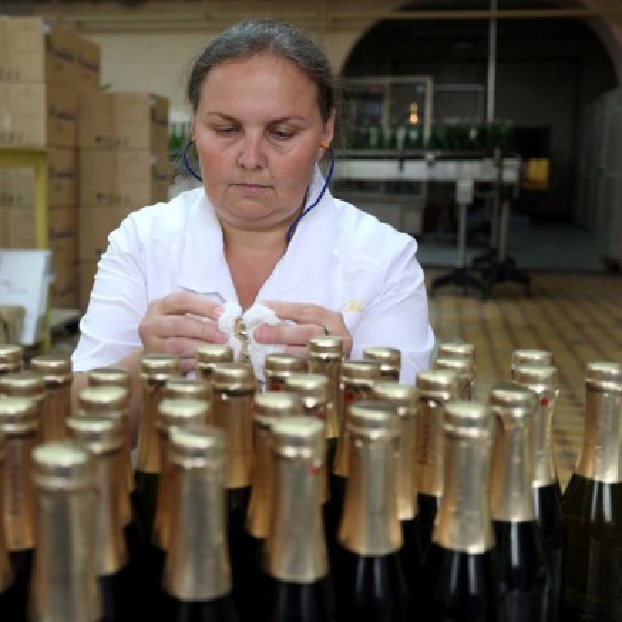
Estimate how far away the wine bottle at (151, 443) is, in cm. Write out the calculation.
Edge pixels: (161, 355), (144, 527)
Real size ≈ 12.9 cm
Size in pixels = √((161 - 144)² + (527 - 355)²) = 173 px
Focal length ≈ 840 px
Depth = focal length · real size / size in pixels = 840 · 12.9 / 173 = 62.6 cm
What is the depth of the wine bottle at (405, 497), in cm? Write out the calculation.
Edge pixels: (381, 381), (415, 582)
Real size ≈ 12.9 cm
Size in pixels = √((415 - 381)² + (582 - 381)²) = 204 px
Depth = focal length · real size / size in pixels = 840 · 12.9 / 204 = 53.1 cm
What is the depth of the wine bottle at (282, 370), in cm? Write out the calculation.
Edge pixels: (264, 368), (307, 368)
Real size ≈ 3.2 cm
Size in pixels = 307 - 264 = 43 px
Depth = focal length · real size / size in pixels = 840 · 3.2 / 43 = 62.5 cm
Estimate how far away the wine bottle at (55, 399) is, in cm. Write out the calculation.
Edge pixels: (48, 354), (63, 438)
Real size ≈ 6.0 cm
Size in pixels = √((63 - 48)² + (438 - 354)²) = 85 px
Depth = focal length · real size / size in pixels = 840 · 6.0 / 85 = 59.3 cm
